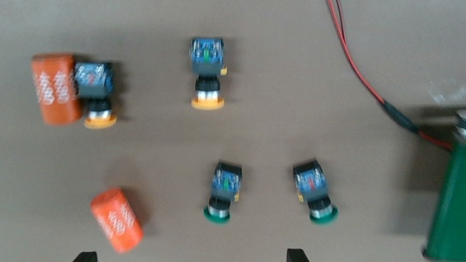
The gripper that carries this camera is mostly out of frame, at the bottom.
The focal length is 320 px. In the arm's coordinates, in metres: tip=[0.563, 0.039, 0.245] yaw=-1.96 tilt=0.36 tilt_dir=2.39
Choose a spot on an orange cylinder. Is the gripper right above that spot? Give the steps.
Orange cylinder: pixel (53, 69)
Going straight down, the gripper lands at: (232, 101)
Error right in the picture: about -0.203 m
Error up in the picture: about 0.049 m
Picture right, in the arm's axes = (cos(yaw), sin(yaw)) = (cos(-1.96), sin(-1.96)) = (-0.379, -0.925)
Picture up, in the arm's axes = (-sin(yaw), cos(yaw)) = (0.925, -0.379)
Move = error right * picture right + error up * picture up = -0.203 * (-0.379, -0.925) + 0.049 * (0.925, -0.379) = (0.122, 0.169) m
Goal = tip + move = (0.563, 0.039) + (0.122, 0.169) = (0.685, 0.208) m
Length of the move = sqrt(0.122^2 + 0.169^2) = 0.208 m
Lined up (within 0.02 m)? 0.208 >= 0.02, so no
